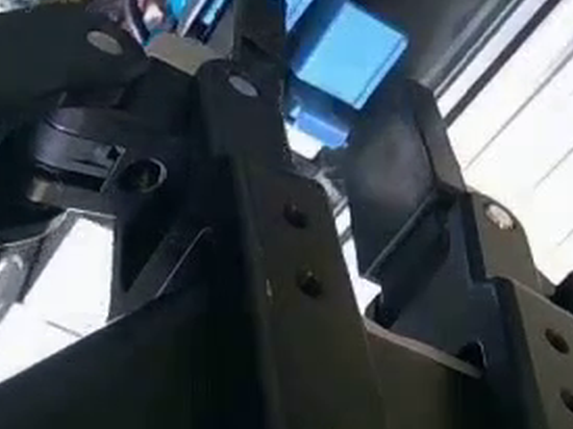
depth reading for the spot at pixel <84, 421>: 2.7 inches
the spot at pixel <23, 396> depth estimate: 2.7 inches
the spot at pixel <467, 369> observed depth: 3.8 inches
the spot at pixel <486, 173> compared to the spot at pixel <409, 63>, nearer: the spot at pixel <409, 63>
